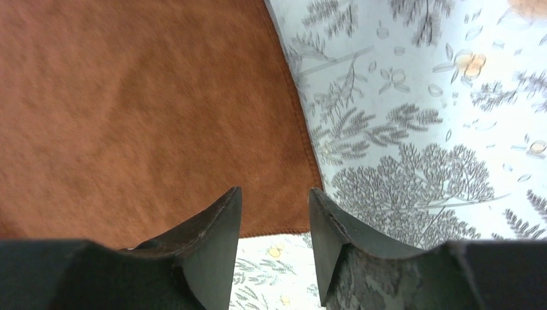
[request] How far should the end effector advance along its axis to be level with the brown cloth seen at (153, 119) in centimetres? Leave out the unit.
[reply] 10.8
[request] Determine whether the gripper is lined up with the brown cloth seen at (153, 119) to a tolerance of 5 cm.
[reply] no
